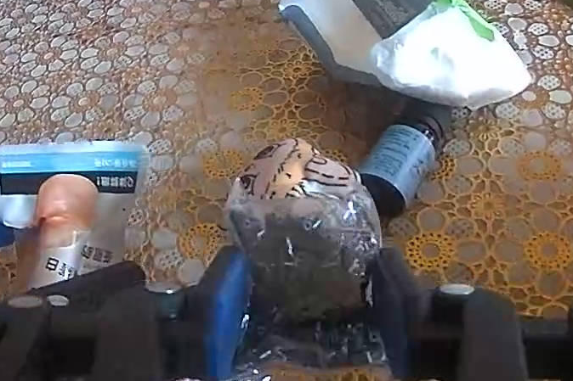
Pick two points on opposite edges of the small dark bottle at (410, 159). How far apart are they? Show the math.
Real size ≈ 2.5 cm
Endpoints: (379, 139), (428, 171)
Size in pixels = √((428 - 379)² + (171 - 139)²) = 59 px
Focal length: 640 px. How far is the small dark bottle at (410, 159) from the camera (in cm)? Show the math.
Depth = focal length × real size / size in pixels = 640 × 2.5 / 59 = 27.1 cm
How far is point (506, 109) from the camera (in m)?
0.300
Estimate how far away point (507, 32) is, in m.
0.344
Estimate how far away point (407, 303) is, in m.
0.104
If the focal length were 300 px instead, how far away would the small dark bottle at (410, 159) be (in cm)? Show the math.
Depth = focal length × real size / size in pixels = 300 × 2.5 / 59 = 12.7 cm
